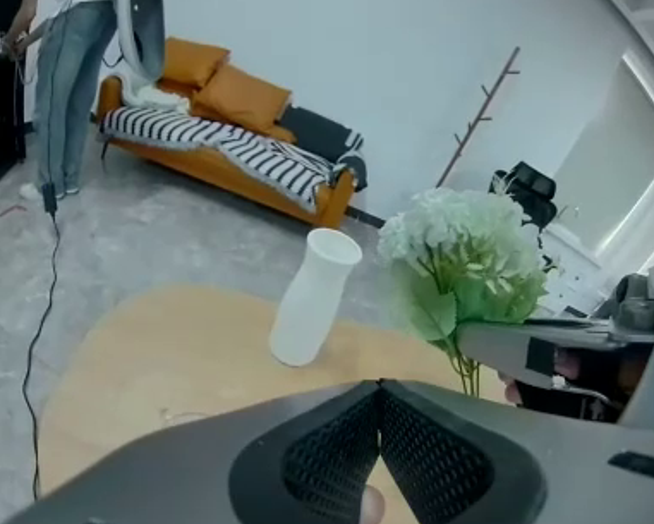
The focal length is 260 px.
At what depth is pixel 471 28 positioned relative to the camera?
1.21 metres

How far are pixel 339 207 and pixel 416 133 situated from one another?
0.92 m

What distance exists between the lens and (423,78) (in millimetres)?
1481

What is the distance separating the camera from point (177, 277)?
107.2cm

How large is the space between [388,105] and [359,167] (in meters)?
0.70

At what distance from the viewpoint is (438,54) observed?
1365mm

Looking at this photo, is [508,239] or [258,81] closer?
[508,239]

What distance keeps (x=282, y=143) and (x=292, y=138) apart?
149 millimetres

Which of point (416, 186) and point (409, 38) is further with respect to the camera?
point (416, 186)

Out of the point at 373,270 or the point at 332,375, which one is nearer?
the point at 332,375

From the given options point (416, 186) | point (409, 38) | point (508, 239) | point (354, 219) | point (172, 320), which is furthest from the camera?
point (354, 219)

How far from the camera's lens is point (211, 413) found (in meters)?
0.35

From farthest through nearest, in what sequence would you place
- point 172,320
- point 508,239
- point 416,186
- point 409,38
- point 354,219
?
point 354,219 → point 416,186 → point 409,38 → point 172,320 → point 508,239

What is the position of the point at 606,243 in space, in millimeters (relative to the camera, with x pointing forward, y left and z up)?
(1871, -3090, 179)

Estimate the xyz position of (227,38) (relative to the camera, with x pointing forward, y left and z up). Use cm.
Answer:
(148.9, 78.4, 155.9)

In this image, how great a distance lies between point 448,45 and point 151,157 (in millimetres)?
2051

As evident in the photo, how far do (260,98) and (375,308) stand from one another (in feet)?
5.00

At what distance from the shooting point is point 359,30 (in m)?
1.37

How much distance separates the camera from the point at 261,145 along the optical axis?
4.863 ft

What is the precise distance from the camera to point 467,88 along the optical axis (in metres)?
1.45

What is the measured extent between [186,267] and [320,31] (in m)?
1.68

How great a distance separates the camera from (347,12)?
1.32 m

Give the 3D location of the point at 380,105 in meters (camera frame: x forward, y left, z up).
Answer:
(1.643, -0.346, 1.121)
